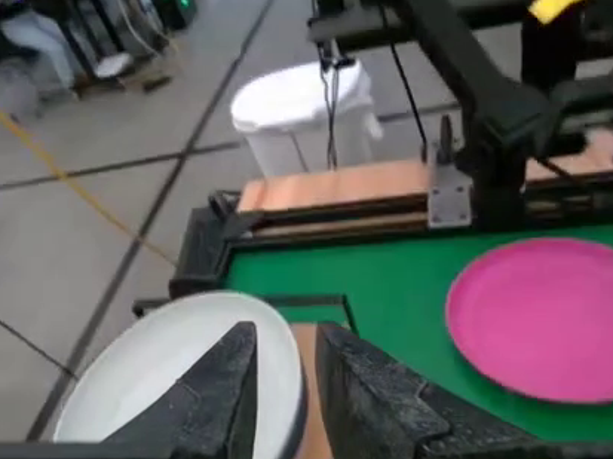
### In gripper coordinates, how is the top plate @ x=140, y=358 offset from the fingertips?
Left 9.2 centimetres; down 13.9 centimetres; forward 22.8 centimetres.

